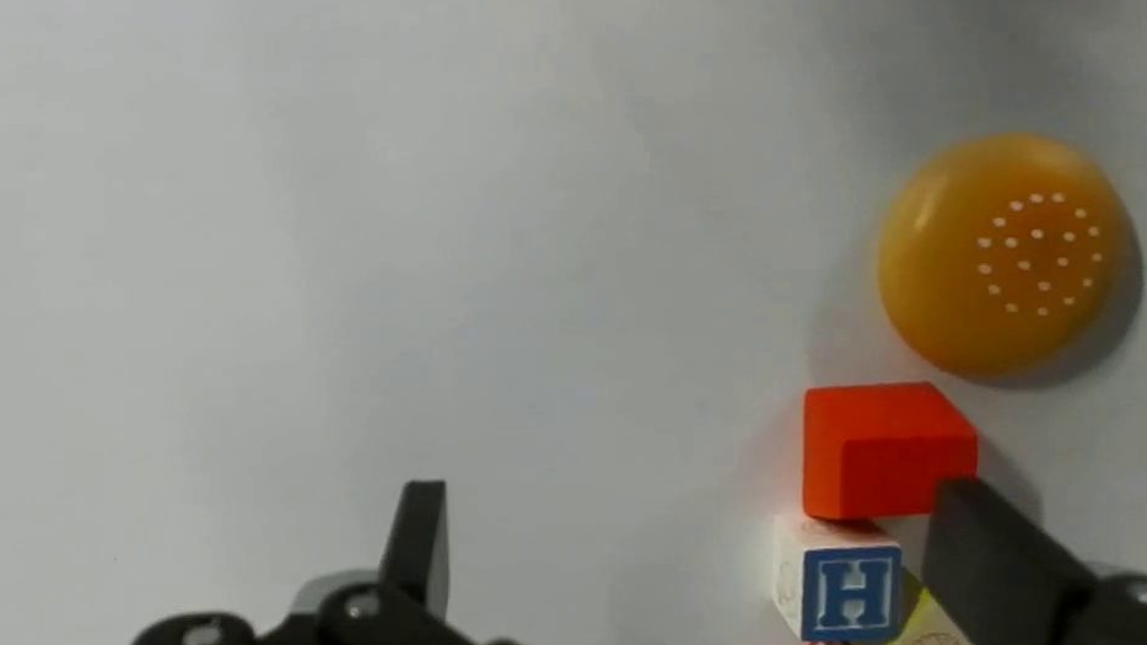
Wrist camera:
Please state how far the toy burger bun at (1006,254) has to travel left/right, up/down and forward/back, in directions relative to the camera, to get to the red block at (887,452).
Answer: Left by 34 mm, down by 55 mm, back by 3 mm.
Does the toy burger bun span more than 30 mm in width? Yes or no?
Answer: Yes.
